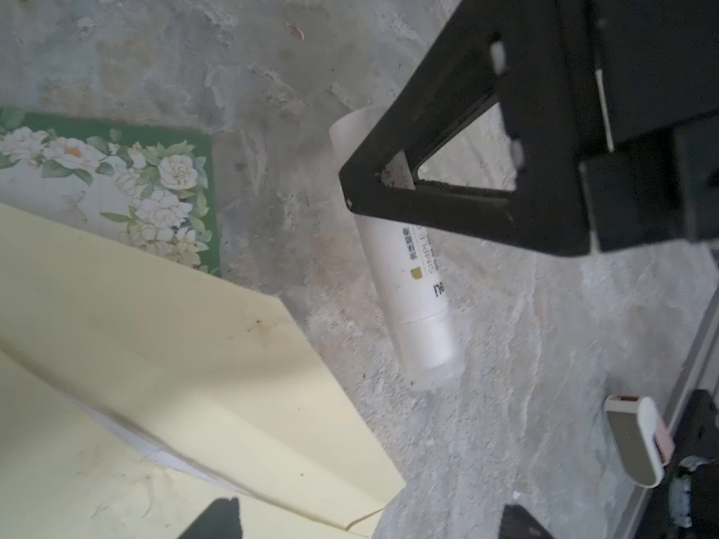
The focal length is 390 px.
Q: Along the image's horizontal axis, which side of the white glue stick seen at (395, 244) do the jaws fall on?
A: Left
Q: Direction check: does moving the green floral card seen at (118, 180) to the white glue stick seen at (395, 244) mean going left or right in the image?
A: Right
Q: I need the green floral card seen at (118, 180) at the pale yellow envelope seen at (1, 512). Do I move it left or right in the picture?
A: Left
